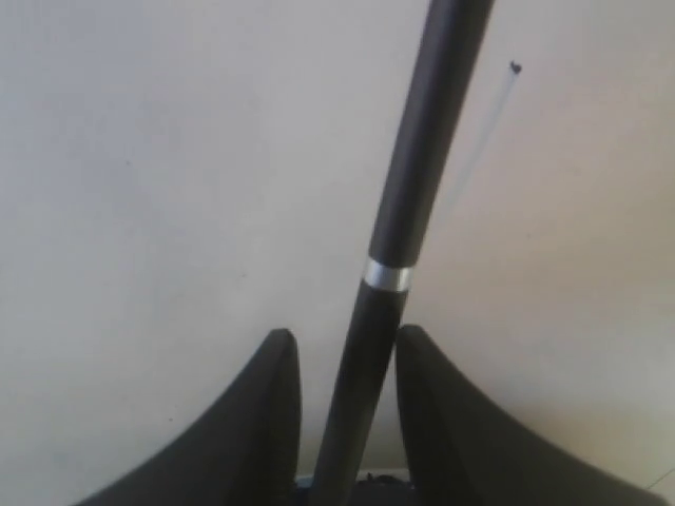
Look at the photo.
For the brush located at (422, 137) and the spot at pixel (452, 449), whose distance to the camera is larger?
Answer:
the brush located at (422, 137)
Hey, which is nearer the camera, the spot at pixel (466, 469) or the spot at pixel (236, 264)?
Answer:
the spot at pixel (466, 469)
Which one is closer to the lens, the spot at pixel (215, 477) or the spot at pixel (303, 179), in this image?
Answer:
the spot at pixel (215, 477)
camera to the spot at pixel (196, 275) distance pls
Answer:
14.4 cm
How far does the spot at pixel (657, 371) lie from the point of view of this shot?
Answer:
16.3 cm
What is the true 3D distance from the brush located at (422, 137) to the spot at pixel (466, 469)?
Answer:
7.6 cm
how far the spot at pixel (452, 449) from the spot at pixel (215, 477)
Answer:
3.1 cm
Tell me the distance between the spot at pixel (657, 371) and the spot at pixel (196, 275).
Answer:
14.3 cm
